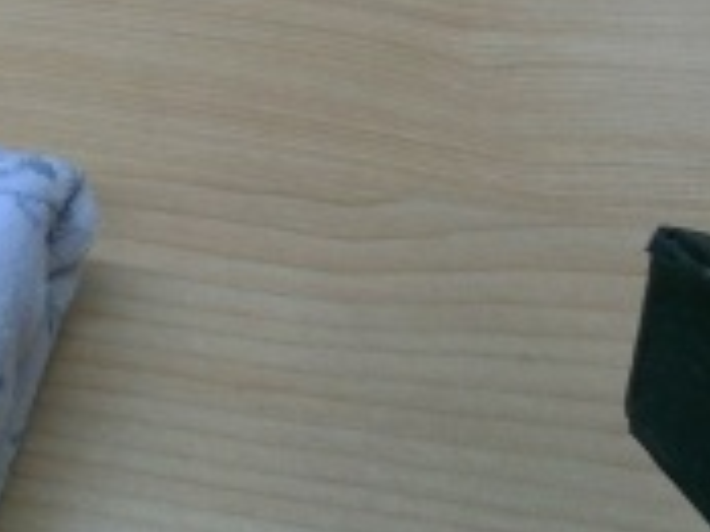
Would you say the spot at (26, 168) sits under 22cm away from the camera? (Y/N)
Y
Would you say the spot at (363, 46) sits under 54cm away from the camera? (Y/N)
Y
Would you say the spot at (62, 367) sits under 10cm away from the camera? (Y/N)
N
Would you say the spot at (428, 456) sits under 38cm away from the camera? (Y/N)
Y
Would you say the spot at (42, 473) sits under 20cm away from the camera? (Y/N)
Y
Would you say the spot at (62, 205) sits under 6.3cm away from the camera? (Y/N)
N
